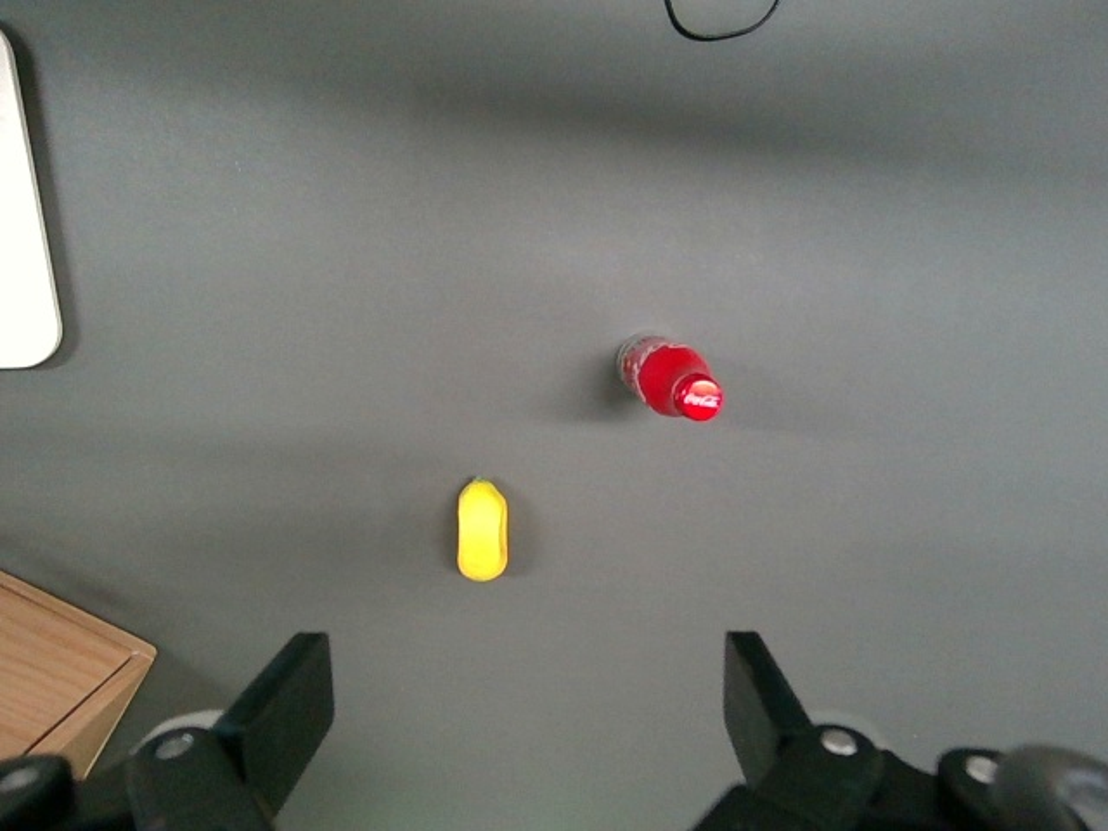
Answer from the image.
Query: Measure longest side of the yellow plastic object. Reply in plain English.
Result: End to end, the yellow plastic object spans about 0.086 m.
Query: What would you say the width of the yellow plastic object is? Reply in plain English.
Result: The yellow plastic object measures 0.040 m across.
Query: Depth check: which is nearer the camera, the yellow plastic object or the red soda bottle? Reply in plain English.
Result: In the comparison between the yellow plastic object and the red soda bottle, the closer to the camera is the red soda bottle.
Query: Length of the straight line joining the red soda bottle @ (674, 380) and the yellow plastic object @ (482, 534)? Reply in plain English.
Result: The vector from the red soda bottle @ (674, 380) to the yellow plastic object @ (482, 534) has a length of 0.222 m.
